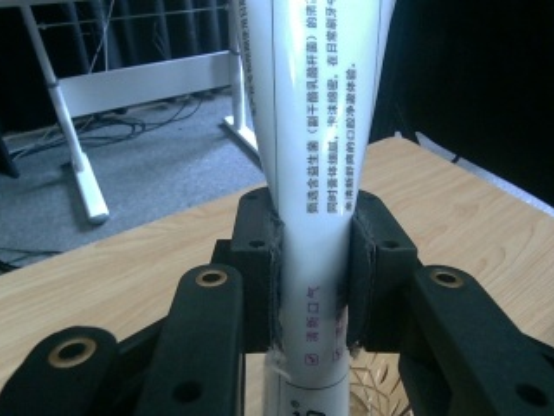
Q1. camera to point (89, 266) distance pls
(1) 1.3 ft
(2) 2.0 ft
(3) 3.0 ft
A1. (1)

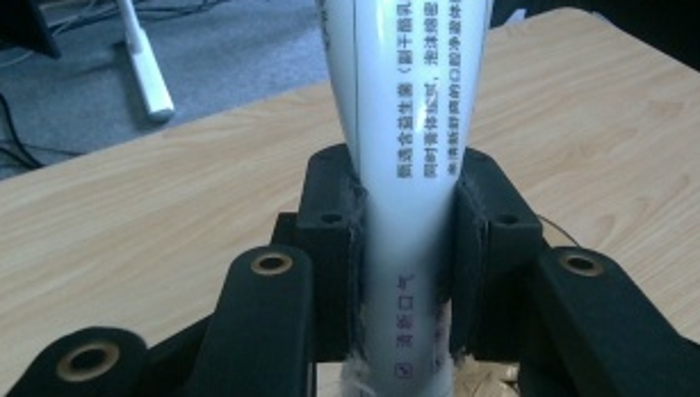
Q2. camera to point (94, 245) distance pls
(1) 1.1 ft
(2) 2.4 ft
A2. (1)

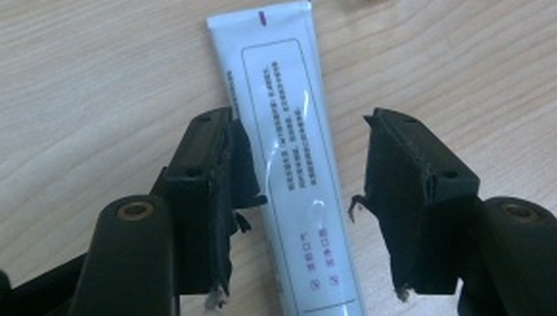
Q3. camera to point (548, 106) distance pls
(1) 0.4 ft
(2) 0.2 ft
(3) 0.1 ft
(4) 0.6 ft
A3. (4)

